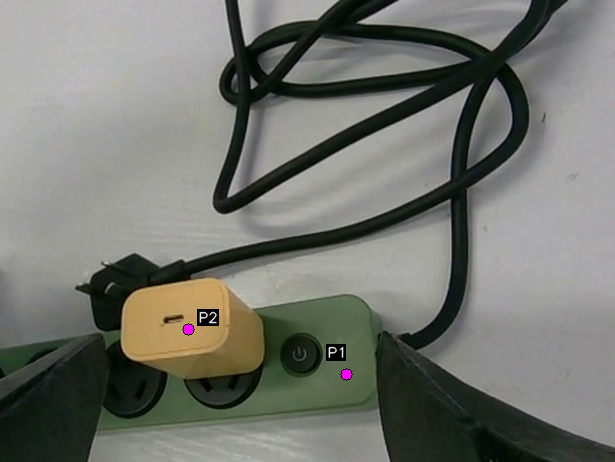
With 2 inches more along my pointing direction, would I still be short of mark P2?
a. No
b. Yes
a
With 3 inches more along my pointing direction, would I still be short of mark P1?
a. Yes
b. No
b
